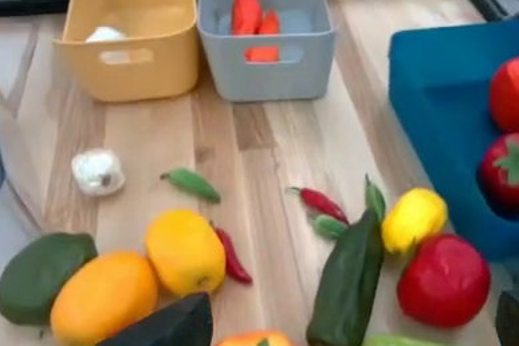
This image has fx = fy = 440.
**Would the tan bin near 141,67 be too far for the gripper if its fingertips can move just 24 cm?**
Yes

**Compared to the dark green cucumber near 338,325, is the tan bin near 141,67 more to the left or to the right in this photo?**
Left

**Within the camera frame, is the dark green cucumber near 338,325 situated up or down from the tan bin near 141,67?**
Down

